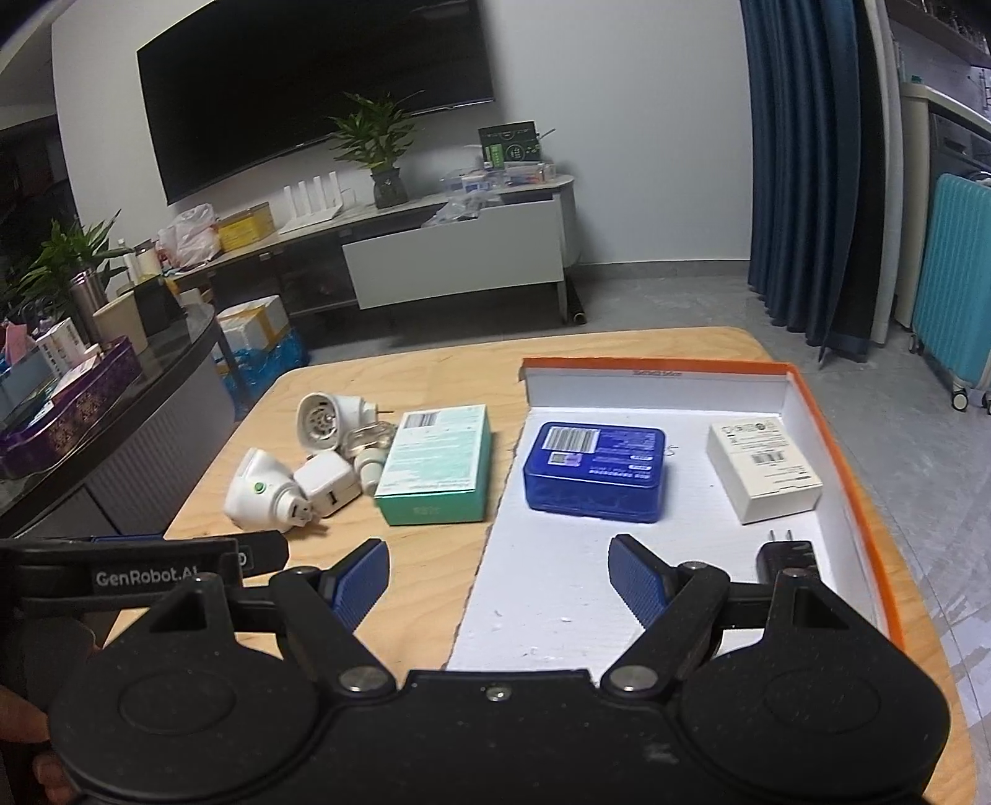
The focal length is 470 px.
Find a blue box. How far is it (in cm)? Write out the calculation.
Position in the image: (593, 473)
Opposite edges: (524, 467), (662, 476)
Size in pixels = √((662 - 524)² + (476 - 467)²) = 138 px
Real size ≈ 8.5 cm
Depth = focal length × real size / size in pixels = 470 × 8.5 / 138 = 28.9 cm
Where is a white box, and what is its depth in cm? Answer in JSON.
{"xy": [765, 466], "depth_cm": 25.9}
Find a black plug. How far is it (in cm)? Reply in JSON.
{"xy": [786, 553], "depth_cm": 21.0}
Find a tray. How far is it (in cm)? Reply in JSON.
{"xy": [832, 495], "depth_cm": 22.8}
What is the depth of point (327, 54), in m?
1.07
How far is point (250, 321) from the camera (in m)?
1.17
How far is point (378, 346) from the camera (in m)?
1.46
